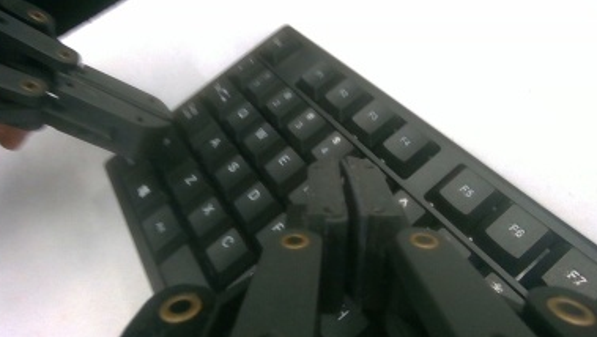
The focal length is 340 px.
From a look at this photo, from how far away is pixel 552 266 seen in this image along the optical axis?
0.097 m

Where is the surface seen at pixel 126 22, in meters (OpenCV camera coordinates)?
(-0.140, -0.119, 0.281)

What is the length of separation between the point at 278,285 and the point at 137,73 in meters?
0.231

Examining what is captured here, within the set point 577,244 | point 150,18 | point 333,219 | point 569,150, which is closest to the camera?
point 333,219

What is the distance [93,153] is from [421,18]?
21.1cm

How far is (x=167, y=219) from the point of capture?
0.490ft

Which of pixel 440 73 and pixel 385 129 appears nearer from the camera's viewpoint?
pixel 385 129

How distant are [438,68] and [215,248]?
139 millimetres

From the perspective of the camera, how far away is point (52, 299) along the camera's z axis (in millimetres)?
168

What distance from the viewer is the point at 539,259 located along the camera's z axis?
0.100 meters

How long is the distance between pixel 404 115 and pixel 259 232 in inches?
2.96

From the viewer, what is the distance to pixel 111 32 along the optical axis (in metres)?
0.280

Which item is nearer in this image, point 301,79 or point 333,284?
point 333,284

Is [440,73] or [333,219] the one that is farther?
[440,73]

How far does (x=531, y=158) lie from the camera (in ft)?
0.449

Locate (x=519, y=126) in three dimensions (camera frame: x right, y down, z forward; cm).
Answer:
(9.6, -1.8, 14.5)

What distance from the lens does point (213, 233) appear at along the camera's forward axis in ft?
0.456

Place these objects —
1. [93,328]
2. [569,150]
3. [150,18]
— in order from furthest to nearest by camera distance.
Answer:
[150,18] > [93,328] > [569,150]

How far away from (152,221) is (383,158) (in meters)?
0.103

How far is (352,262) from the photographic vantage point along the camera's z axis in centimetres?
7.9

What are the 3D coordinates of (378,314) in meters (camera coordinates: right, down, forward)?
(0.025, 0.045, 0.105)

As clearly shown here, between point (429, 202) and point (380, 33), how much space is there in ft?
0.387

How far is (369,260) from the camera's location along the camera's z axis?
75mm
